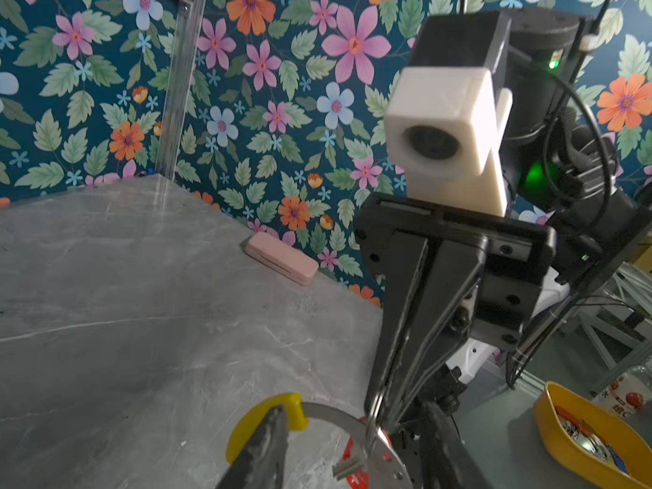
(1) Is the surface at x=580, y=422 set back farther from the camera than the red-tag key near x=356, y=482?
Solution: yep
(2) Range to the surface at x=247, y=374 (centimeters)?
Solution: 49.6 cm
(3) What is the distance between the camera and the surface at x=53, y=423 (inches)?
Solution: 14.5 in
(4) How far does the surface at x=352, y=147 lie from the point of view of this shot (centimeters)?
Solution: 71.9 cm
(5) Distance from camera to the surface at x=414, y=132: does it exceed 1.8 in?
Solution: yep
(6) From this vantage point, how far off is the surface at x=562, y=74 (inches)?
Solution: 7.0 in
